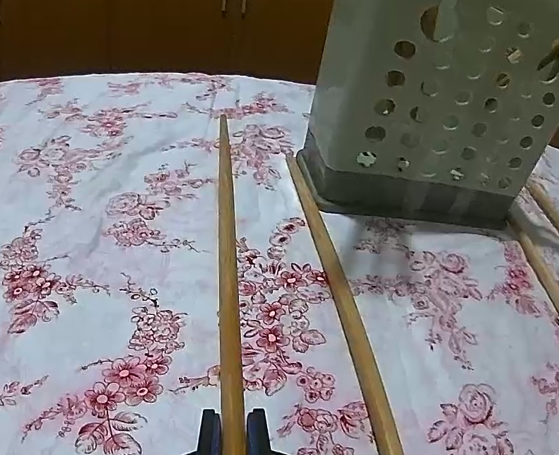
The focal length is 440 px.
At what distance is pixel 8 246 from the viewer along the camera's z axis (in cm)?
16.4

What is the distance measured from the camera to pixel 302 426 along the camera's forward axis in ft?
0.42

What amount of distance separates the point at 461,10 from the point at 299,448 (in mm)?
180

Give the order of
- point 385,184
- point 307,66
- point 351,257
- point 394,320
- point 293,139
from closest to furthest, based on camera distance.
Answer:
point 394,320, point 351,257, point 385,184, point 293,139, point 307,66

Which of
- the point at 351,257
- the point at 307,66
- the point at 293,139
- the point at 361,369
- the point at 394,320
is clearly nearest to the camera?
the point at 361,369

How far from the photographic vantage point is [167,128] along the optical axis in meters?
0.26

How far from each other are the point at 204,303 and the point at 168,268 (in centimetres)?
2.3

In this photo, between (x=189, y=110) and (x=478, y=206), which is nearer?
(x=478, y=206)

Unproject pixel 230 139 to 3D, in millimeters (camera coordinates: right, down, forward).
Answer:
(-29, -54, 262)

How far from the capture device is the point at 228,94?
315mm

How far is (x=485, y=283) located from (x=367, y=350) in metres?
0.09

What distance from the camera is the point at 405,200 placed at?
227 mm

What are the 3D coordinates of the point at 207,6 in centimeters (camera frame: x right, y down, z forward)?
(-19.8, -69.3, 121.2)

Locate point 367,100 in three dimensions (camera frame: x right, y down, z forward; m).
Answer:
(0.039, -0.057, 0.187)

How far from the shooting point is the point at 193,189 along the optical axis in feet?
0.70

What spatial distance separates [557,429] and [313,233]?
142mm

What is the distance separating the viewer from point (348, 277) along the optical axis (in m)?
0.19

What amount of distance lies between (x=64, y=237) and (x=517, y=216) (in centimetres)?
27.7

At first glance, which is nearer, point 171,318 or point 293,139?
point 171,318

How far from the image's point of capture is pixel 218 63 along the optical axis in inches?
53.00

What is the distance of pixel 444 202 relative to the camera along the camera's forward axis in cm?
23.2

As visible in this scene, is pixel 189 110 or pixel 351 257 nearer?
pixel 351 257

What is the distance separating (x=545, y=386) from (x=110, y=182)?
0.756 feet
